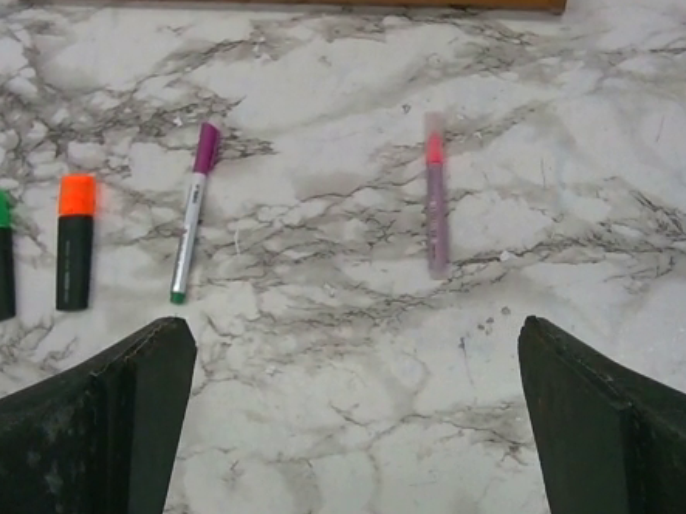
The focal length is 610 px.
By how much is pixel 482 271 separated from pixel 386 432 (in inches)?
4.88

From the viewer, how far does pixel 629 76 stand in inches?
16.33

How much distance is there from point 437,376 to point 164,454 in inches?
11.21

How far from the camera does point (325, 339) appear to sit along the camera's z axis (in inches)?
16.56

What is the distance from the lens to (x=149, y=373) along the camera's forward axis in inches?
4.82

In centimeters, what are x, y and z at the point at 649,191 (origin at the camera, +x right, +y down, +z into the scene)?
(20.4, -4.4, 39.2)

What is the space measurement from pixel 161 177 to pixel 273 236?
11.0cm

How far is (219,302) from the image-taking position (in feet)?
1.467

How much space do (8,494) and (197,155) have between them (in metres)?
0.416

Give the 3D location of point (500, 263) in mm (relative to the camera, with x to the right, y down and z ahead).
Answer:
(107, 5, 404)

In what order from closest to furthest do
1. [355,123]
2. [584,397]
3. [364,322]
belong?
[584,397]
[364,322]
[355,123]

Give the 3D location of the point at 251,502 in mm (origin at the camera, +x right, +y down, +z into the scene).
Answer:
(-60, 163, 405)

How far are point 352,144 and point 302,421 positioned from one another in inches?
7.95

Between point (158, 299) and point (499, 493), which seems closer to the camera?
point (499, 493)

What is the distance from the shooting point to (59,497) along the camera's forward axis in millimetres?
89

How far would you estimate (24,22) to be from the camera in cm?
56.7

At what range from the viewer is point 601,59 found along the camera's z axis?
42.3 centimetres

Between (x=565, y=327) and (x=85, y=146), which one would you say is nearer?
(x=565, y=327)

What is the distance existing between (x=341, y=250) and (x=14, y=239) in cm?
27.6

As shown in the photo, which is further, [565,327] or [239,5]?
[239,5]

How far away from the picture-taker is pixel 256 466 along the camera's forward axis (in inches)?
16.15

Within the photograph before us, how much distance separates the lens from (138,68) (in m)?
0.521

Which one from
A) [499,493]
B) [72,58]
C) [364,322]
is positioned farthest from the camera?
[72,58]
